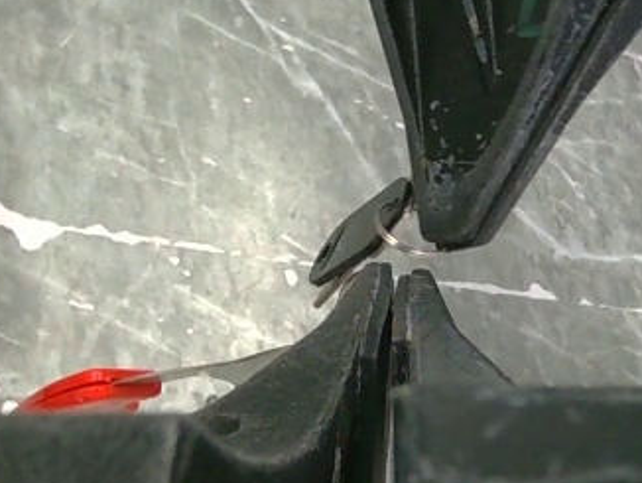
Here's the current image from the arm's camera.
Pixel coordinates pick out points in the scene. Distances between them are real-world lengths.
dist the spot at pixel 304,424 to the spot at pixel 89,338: 12 in
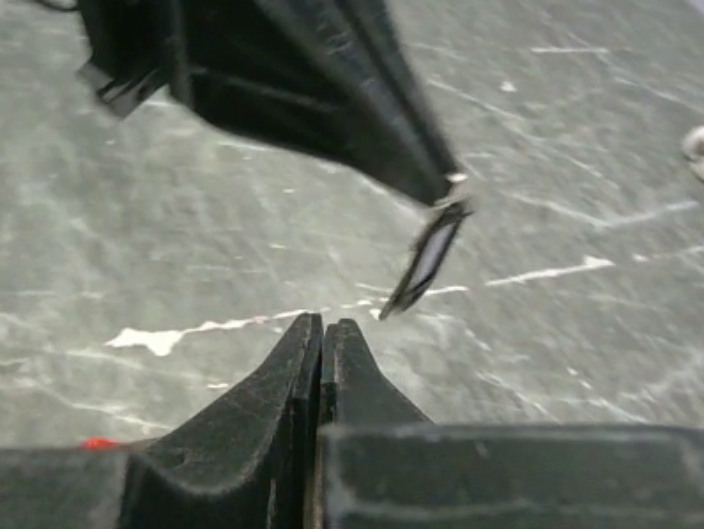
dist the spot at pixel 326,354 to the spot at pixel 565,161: 18 in
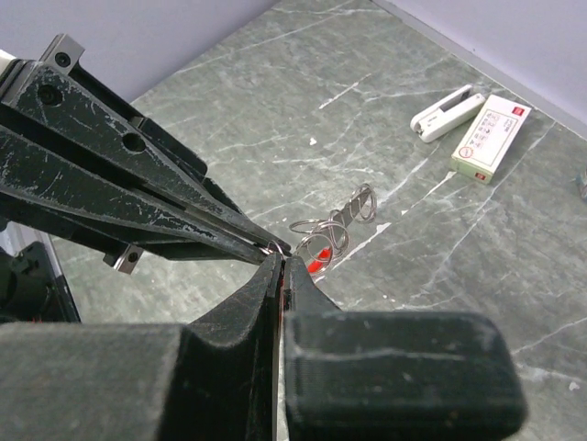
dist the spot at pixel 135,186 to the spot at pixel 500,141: 18 in
